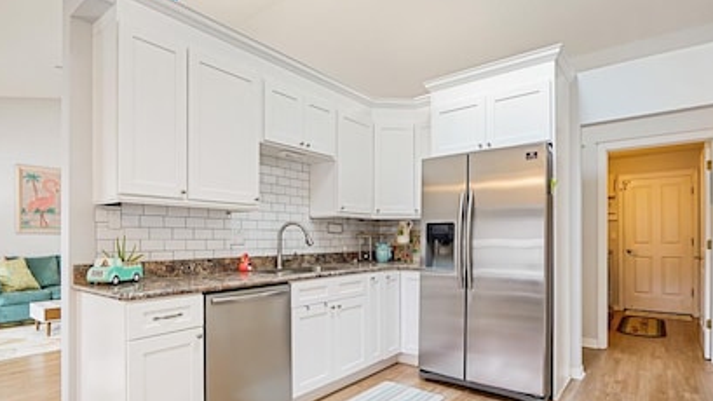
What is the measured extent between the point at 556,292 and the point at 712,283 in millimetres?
2156

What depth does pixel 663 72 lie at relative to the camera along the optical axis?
345 cm

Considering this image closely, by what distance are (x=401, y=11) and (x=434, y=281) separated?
287 centimetres

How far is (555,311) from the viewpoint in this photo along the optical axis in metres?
3.01

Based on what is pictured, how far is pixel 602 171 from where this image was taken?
447 centimetres

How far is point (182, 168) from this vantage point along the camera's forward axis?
2453mm

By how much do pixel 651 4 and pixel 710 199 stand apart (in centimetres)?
193

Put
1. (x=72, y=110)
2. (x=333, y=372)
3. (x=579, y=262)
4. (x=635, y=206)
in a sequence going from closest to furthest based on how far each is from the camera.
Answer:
(x=72, y=110) → (x=333, y=372) → (x=579, y=262) → (x=635, y=206)

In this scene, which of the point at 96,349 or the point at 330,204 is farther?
the point at 330,204

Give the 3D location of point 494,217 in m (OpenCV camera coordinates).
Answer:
(1.00, 0.14, 3.05)

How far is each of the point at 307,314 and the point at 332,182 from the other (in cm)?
132

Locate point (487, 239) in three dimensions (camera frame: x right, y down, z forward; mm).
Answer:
(955, 310, 3063)

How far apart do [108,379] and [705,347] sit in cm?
520

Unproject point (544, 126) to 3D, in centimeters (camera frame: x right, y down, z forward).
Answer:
(134, -51, 308)

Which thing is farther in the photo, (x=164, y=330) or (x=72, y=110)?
(x=72, y=110)

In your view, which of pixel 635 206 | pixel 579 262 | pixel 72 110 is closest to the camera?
pixel 72 110

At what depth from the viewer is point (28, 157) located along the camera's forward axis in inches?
249

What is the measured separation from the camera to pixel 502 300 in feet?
9.68

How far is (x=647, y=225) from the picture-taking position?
6.32m

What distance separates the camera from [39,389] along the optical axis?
3026 millimetres

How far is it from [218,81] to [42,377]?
2.98 m

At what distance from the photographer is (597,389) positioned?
3.14 meters

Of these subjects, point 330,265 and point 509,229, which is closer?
point 509,229
